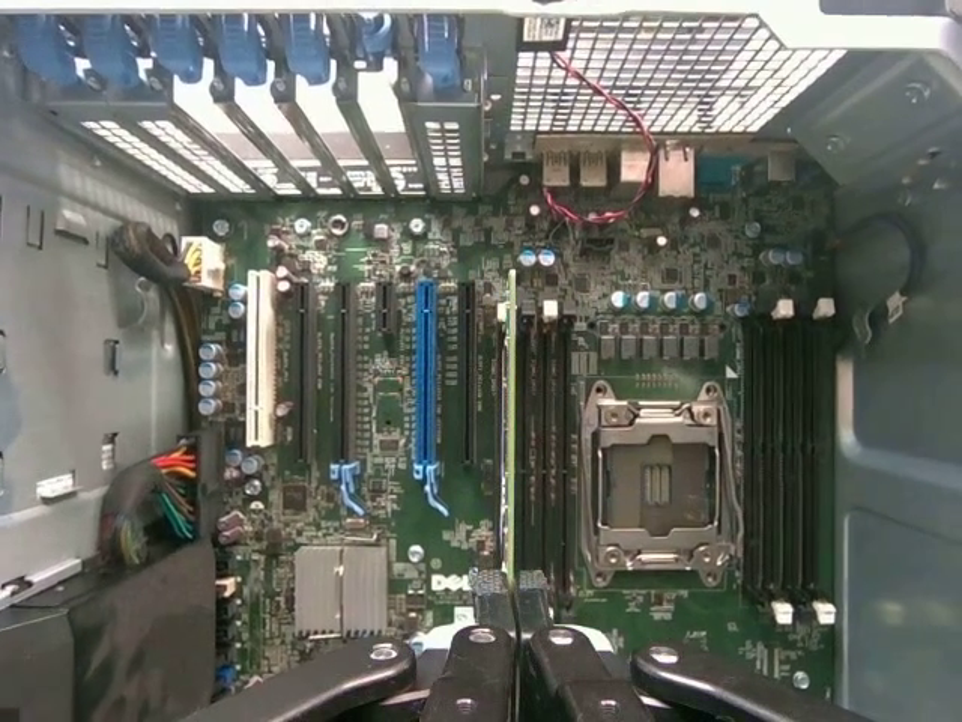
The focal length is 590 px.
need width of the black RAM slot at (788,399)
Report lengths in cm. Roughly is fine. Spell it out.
Four centimetres

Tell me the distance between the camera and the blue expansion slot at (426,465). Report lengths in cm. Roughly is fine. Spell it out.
Twenty-nine centimetres

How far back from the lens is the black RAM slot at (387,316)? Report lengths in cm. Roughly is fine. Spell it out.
Twenty-nine centimetres

